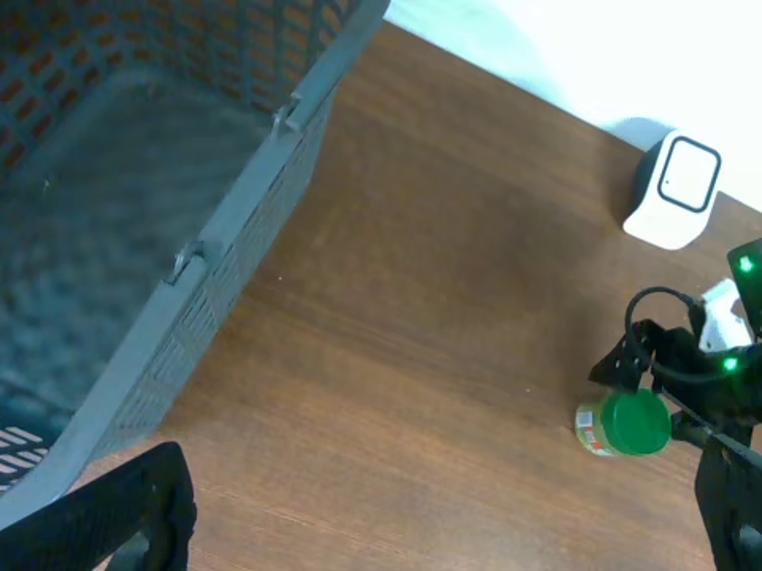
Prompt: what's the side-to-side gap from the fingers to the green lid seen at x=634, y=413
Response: 6.6 in right

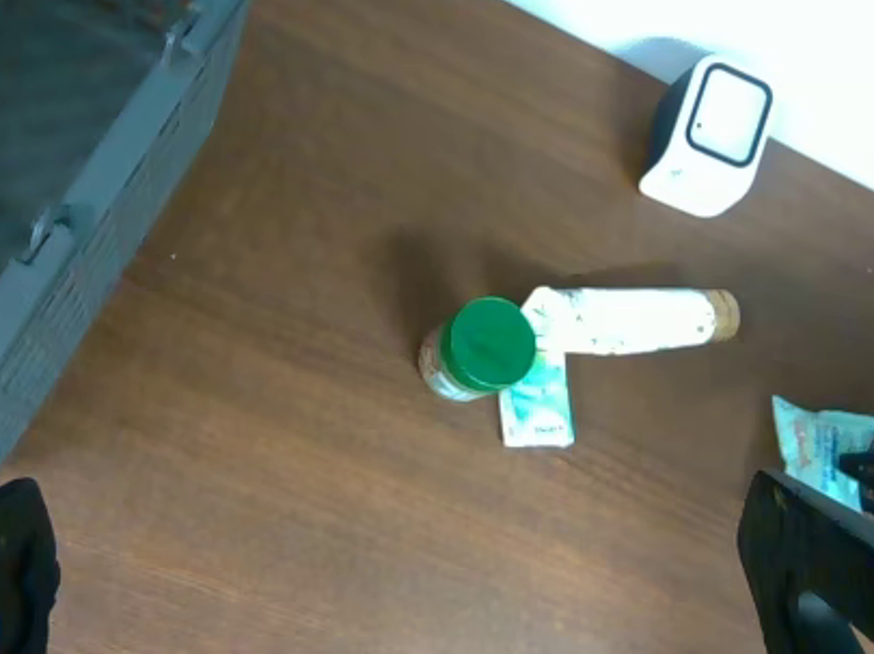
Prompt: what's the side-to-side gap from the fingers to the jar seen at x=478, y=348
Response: 2.1 in right

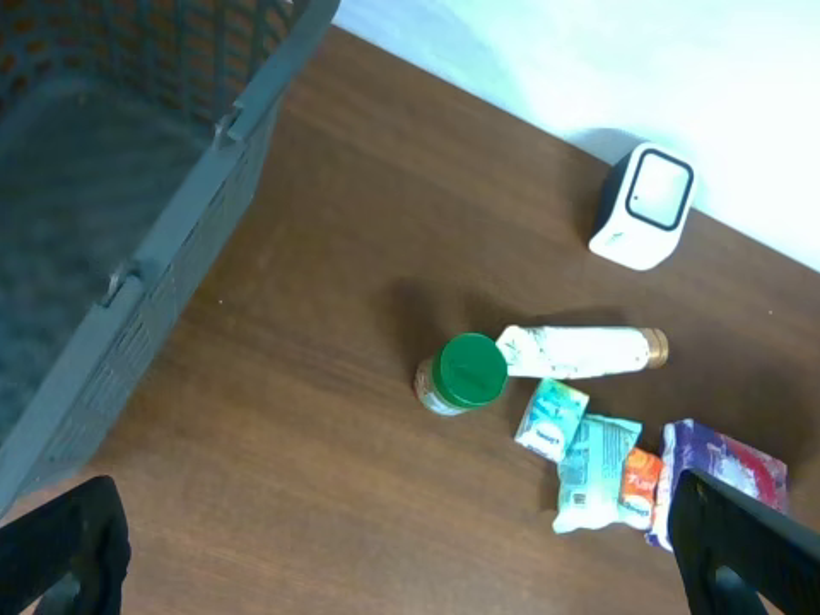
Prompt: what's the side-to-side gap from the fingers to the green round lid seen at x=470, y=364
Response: 2.4 in right

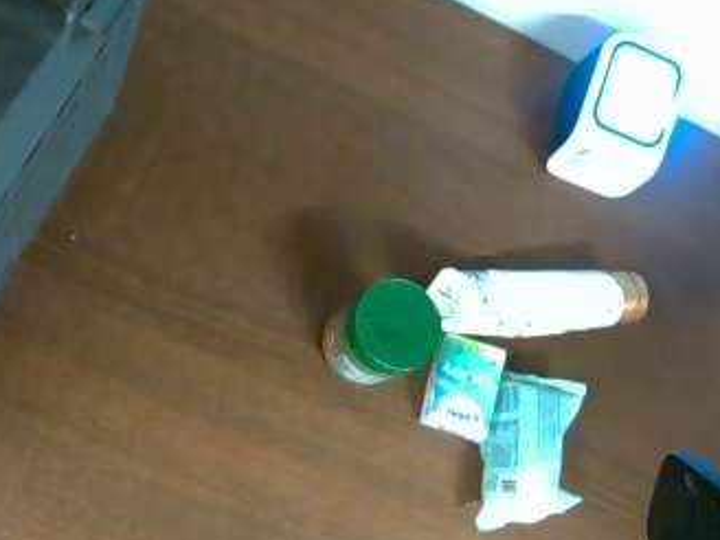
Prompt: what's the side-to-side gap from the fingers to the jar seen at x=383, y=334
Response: 2.1 in right

